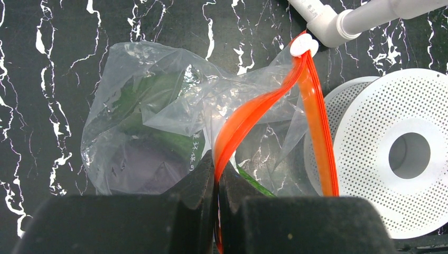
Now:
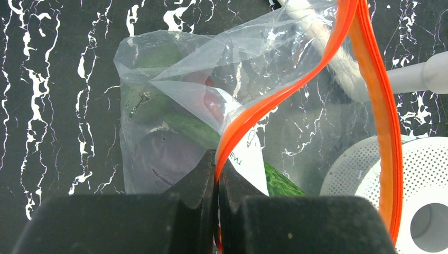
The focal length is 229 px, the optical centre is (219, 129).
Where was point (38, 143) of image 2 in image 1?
[6, 130]
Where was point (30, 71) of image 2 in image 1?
out of view
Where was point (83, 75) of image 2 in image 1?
[43, 51]
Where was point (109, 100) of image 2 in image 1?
[77, 75]
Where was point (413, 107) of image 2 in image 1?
[384, 48]
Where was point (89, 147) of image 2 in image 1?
[64, 128]
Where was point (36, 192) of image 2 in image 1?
[14, 182]
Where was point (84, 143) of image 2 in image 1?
[57, 123]
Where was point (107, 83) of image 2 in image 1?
[72, 57]
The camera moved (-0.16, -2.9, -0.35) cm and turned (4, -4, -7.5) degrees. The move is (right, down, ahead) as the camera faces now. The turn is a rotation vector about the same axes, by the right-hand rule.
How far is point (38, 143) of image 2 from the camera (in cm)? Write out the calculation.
In image 1: (6, 130)
Lens distortion: small
With the camera's turn undone = (6, 130) rotated by (-4, 4, 7.5) degrees = (35, 120)
Parallax in y = 120 − 143 = -23 px
Pixels from centre = 120 − 129 = -9 px
Depth = (focal length × move down − pixels from centre × move ahead) / parallax = (229 × (-2.9) − (-9) × (-0.35)) / (-23) = (-664.1 − 3.15) / (-23) = -667.25 / (-23) = 29.0 cm
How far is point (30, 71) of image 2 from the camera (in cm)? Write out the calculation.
In image 1: out of view, so can't triangulate
Depth by eye ≈ 28.2 cm
